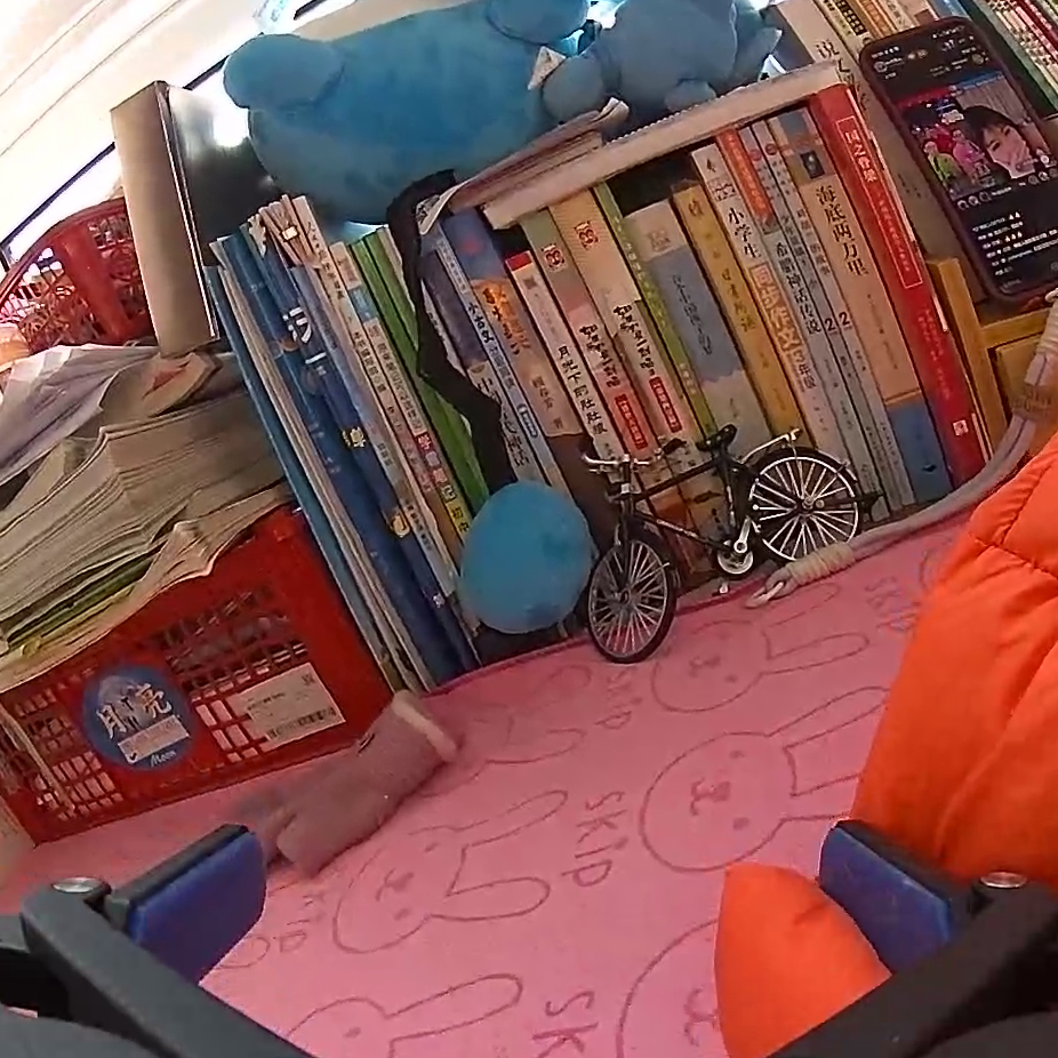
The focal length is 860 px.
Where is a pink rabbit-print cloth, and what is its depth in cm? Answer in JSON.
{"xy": [534, 907], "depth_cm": 28.4}
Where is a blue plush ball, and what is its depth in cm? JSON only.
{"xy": [527, 556], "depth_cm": 41.6}
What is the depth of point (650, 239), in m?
0.427
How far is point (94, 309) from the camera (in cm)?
42.8
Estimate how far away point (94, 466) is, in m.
0.390
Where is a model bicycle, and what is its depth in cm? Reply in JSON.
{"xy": [793, 499], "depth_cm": 42.4}
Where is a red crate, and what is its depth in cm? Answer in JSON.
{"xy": [203, 696], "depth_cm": 49.6}
